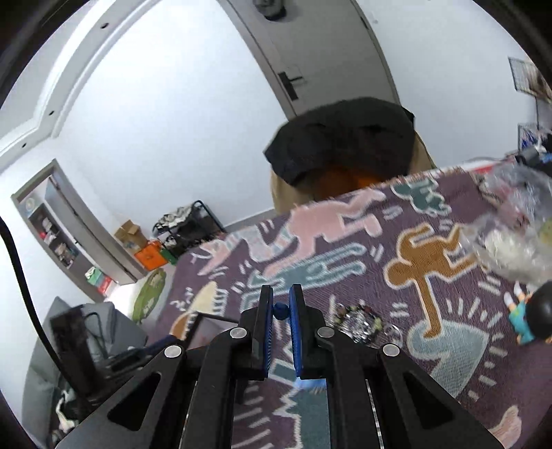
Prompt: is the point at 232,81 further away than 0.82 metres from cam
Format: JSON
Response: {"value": true}

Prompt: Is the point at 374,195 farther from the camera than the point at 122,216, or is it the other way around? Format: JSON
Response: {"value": "point at 122,216"}

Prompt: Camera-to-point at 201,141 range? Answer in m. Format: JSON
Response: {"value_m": 1.55}

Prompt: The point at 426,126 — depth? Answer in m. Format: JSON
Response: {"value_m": 1.00}

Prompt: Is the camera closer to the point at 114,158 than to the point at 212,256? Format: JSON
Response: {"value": false}

